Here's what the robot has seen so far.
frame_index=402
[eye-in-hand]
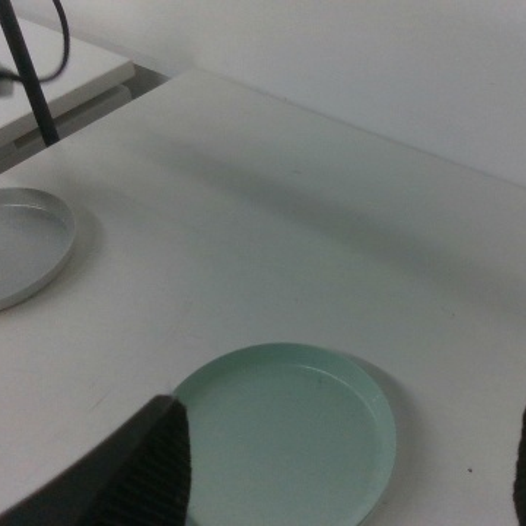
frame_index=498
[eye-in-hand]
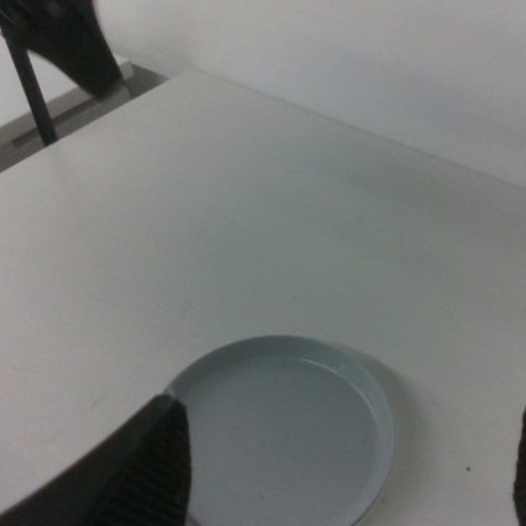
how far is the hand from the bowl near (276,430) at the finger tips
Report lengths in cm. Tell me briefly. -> 39.6 cm from the fingertips.
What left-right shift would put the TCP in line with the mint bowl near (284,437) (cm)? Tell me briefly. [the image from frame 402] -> Close to 3.3 cm left.
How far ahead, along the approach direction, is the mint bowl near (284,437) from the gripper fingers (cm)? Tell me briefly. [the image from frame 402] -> Roughly 32.2 cm ahead of the tips.
